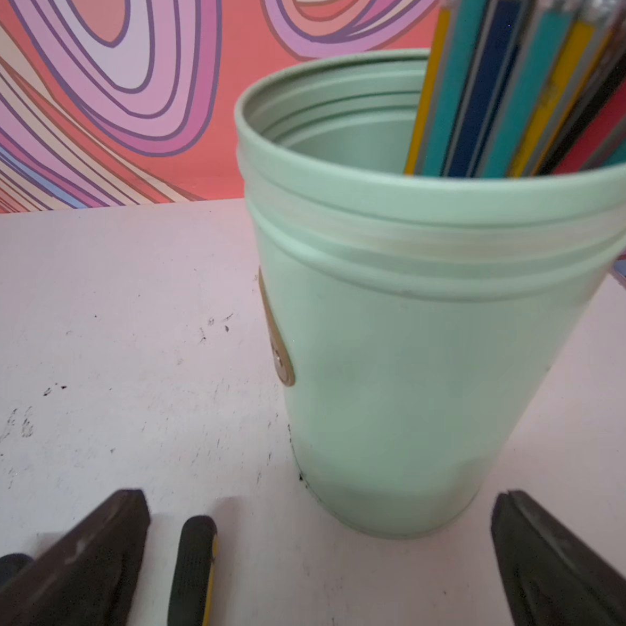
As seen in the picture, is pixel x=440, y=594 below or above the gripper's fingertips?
Below
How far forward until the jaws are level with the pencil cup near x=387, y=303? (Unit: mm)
11 millimeters
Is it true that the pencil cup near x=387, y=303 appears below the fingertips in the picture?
No
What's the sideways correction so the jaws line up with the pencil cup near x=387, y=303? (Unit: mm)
Right: 13 millimeters
